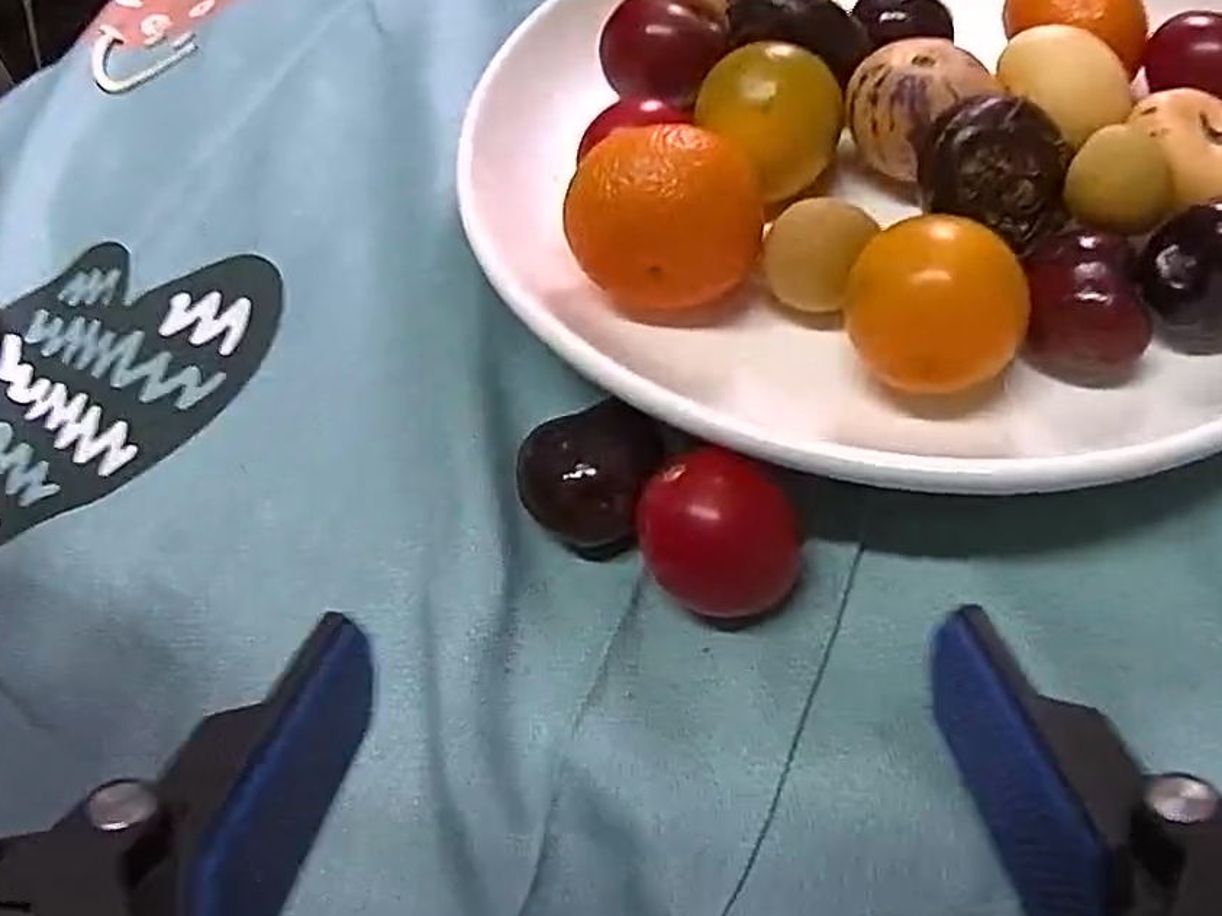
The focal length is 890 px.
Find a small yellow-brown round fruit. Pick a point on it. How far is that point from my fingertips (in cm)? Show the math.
Where the fingertips would meet: pixel (663, 634), depth ≈ 12.9 cm
Small yellow-brown round fruit: pixel (815, 242), depth ≈ 19.1 cm
Forward = object depth - fingertip depth = 19.1 - 12.9 = 6.2 cm
Right of the fingertips ≈ 3.4 cm
Down from the fingertips ≈ -6.8 cm
Straight-line distance = sqrt(forward^2 + right^2 + down^2) = sqrt(6.2^2 + 3.4^2 + (-6.8)^2) = 9.8 cm
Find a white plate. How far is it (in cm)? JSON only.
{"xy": [776, 387], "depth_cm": 19.6}
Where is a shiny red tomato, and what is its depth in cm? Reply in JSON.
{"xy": [663, 41], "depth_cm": 24.1}
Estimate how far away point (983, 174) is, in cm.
18.4
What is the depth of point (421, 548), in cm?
19.1
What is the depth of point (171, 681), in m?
0.179
